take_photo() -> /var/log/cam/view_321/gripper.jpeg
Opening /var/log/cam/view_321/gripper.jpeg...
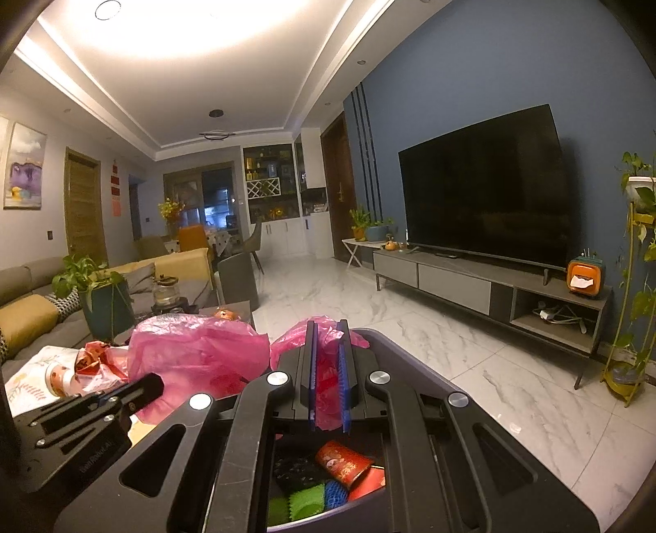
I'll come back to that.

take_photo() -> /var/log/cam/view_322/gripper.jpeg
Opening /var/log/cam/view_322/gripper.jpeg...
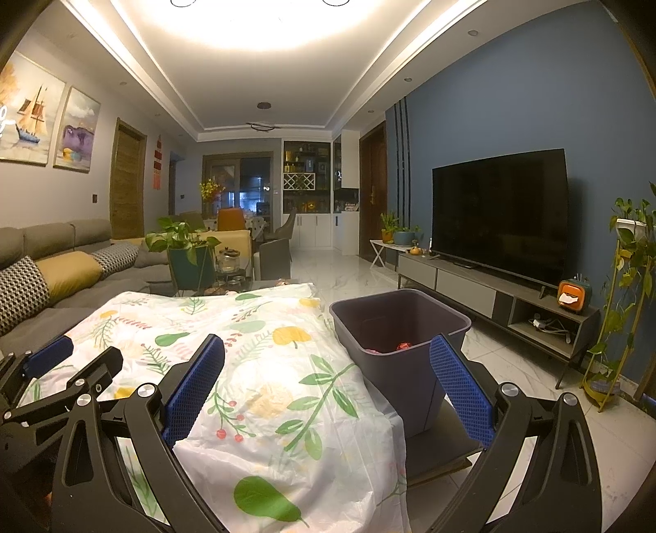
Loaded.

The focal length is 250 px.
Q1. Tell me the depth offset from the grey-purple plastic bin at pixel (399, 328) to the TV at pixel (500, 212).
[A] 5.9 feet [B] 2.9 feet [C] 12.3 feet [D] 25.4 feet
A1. [B] 2.9 feet

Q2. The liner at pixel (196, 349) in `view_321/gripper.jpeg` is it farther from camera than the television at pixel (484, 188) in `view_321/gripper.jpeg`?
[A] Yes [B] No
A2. [B] No

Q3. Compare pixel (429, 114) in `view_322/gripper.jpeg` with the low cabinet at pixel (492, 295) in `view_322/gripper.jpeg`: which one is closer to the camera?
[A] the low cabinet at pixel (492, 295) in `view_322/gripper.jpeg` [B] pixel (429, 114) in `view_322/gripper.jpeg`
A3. [A] the low cabinet at pixel (492, 295) in `view_322/gripper.jpeg`

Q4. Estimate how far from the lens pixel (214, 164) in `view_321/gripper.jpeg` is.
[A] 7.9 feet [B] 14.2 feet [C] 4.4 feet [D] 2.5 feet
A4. [B] 14.2 feet

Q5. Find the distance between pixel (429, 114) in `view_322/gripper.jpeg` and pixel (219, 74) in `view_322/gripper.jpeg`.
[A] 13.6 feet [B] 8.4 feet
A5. [B] 8.4 feet

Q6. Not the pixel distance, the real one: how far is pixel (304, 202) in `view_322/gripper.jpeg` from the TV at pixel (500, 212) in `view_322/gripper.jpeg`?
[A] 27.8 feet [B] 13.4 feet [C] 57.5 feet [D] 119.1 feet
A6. [B] 13.4 feet

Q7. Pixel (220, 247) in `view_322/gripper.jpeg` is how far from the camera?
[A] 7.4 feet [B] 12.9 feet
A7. [A] 7.4 feet

